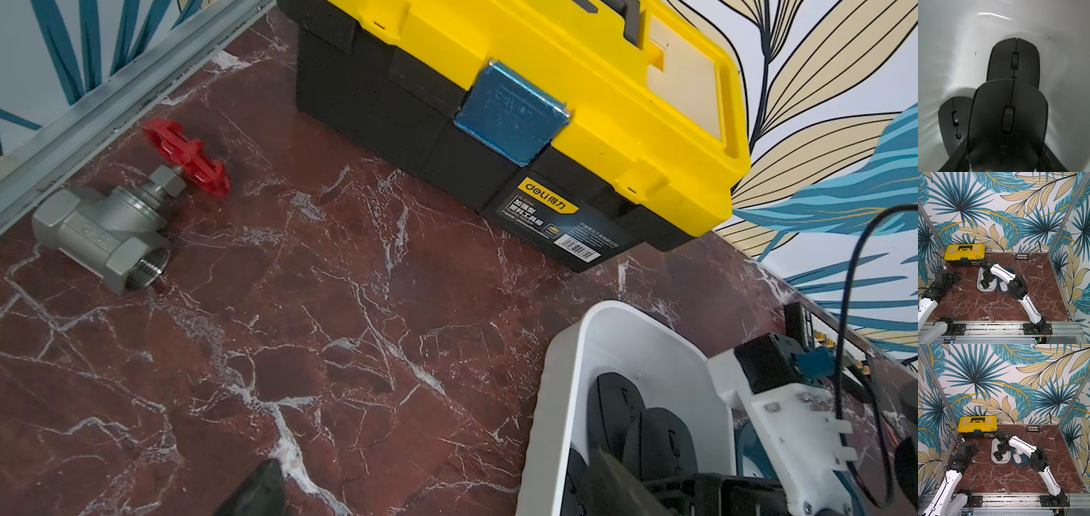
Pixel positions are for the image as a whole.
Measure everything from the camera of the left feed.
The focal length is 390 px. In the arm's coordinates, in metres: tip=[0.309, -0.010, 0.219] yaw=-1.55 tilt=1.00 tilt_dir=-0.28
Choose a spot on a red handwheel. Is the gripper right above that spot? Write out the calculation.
Red handwheel: at (188, 156)
Where the gripper would land: (307, 465)
Error right in the picture ≈ -0.107 m
Error up in the picture ≈ 0.171 m
Picture right, in the arm's axes = (cos(yaw), sin(yaw)) = (cos(-1.55), sin(-1.55)) = (0.021, -1.000)
Picture up, in the arm's axes = (-sin(yaw), cos(yaw)) = (1.000, 0.021)
Move = error right · picture right + error up · picture up = -0.107 · (0.021, -1.000) + 0.171 · (1.000, 0.021) = (0.169, 0.111) m
Target = tip + move = (0.309, -0.010) + (0.169, 0.111) = (0.478, 0.101) m
Distance to move = √(0.169² + 0.111²) = 0.202 m
Lined up (within 0.02 m)? 0.202 ≥ 0.02, so no
